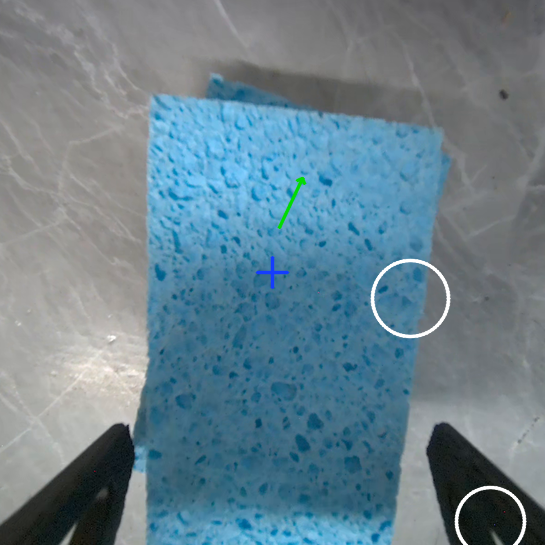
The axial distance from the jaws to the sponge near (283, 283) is 0.9 centimeters.
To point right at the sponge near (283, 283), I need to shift 0.1 centimeters right and 4.6 centimeters up.
